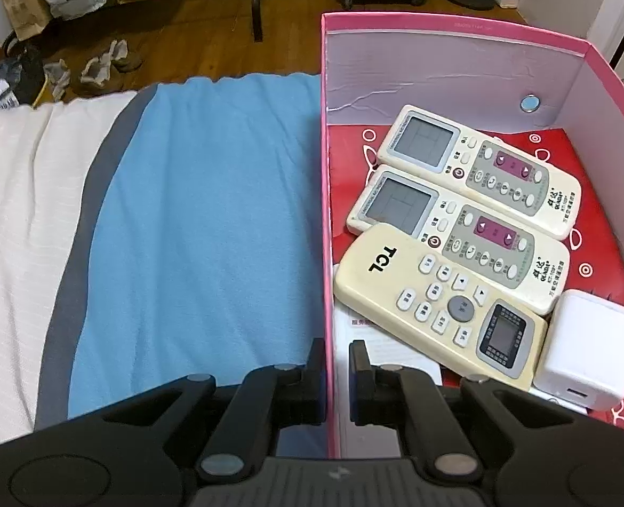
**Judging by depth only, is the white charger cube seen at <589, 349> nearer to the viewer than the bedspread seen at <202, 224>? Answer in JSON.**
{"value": true}

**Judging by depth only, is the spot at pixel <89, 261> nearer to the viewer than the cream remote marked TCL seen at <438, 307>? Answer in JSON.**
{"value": false}

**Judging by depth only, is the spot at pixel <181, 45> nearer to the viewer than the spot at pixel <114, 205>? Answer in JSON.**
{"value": false}

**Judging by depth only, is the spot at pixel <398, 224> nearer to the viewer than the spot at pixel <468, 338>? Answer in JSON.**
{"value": false}

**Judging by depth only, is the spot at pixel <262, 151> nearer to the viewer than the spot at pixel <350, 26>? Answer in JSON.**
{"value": false}

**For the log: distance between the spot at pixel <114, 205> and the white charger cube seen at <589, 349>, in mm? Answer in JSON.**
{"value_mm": 328}

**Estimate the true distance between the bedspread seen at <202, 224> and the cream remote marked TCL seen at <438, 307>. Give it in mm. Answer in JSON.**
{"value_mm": 165}

